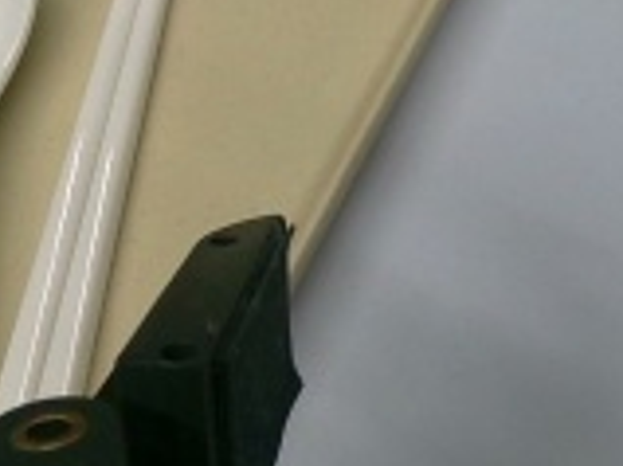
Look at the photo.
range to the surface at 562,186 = 20.4 centimetres
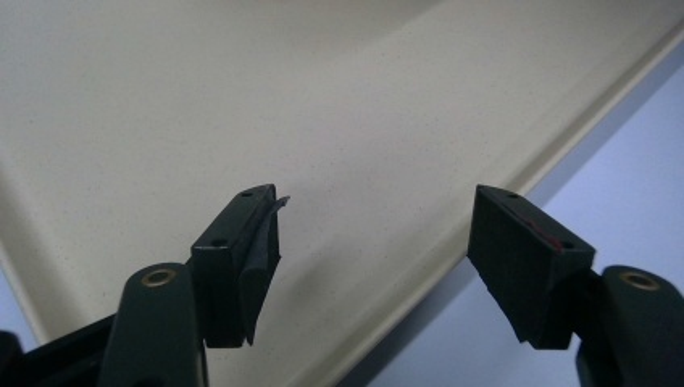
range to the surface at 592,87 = 21.7 centimetres
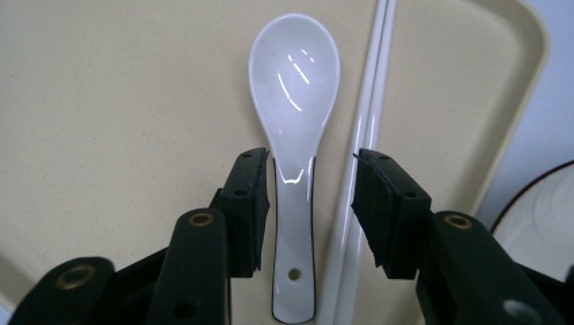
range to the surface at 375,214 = 8.7 centimetres
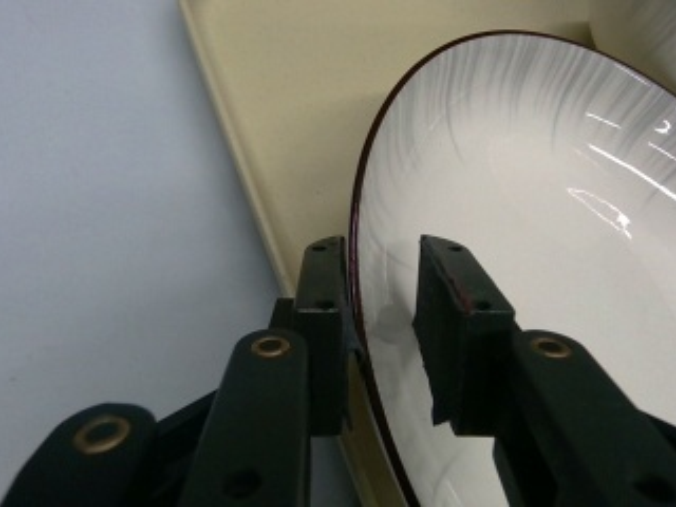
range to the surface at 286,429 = 5.7 centimetres
